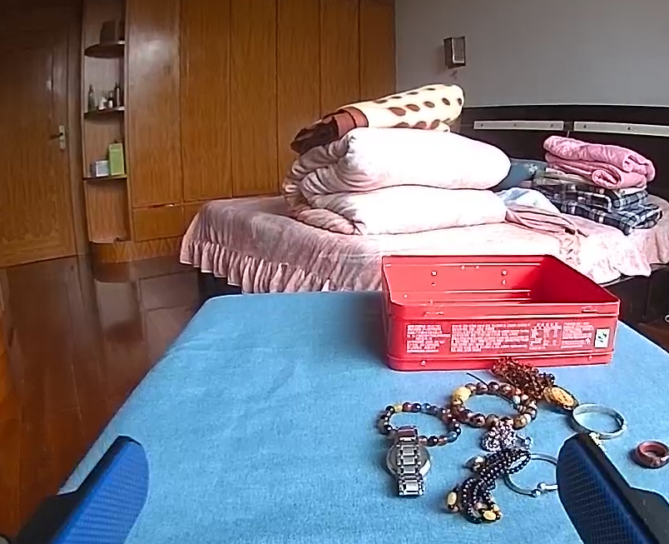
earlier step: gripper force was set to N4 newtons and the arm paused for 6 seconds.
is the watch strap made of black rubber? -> no, it's a silver metal band
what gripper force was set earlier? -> N4 newtons
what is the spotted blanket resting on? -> a pile of folded pale pink bedding
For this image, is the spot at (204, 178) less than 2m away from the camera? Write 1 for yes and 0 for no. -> 0
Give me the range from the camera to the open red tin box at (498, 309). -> 0.48m
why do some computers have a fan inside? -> the fan moves hot air away so the parts don't overheat.
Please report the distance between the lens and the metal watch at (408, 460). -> 0.33m
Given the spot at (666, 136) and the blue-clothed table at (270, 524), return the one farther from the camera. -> The spot at (666, 136)
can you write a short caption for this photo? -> a bedroom scene with jewelry and an open tin laid out in front of a bed piled with folded bedding.
